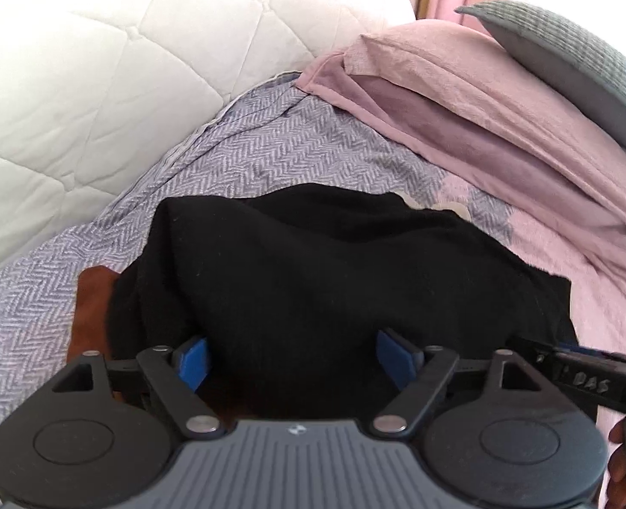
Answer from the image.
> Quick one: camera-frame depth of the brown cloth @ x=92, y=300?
161 millimetres.
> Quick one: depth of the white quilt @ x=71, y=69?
203 millimetres.
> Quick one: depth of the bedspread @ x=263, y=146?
353 millimetres.
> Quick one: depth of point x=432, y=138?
381 millimetres.
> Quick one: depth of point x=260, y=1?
352 millimetres.
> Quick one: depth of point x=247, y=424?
60 millimetres.
